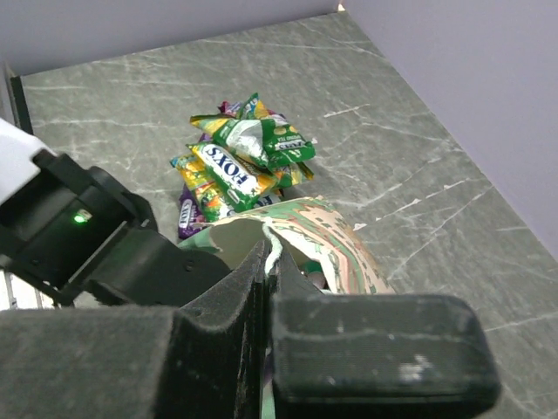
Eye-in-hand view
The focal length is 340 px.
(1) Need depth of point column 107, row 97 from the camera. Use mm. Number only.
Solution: 609
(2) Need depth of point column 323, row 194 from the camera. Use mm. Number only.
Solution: 573
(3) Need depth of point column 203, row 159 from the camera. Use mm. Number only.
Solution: 471
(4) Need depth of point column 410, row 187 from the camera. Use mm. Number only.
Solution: 603
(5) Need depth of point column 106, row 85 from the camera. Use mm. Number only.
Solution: 621
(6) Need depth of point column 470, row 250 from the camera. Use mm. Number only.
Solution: 560
